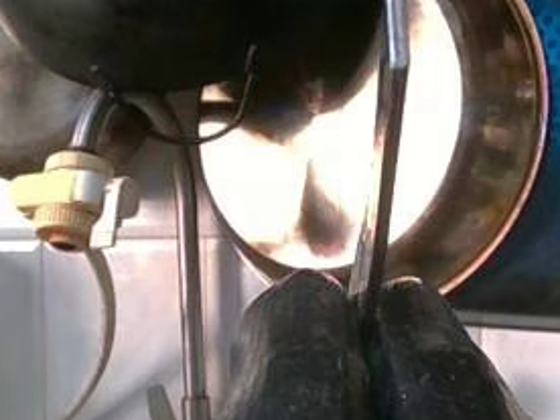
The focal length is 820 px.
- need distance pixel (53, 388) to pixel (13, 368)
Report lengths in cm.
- about 4.7 cm
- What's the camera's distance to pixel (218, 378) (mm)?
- about 655 mm
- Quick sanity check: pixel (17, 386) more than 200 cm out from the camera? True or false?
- false
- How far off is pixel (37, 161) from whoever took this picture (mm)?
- about 590 mm
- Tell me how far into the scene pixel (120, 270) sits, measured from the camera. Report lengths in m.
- about 0.695 m
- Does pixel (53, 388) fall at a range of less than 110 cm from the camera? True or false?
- true
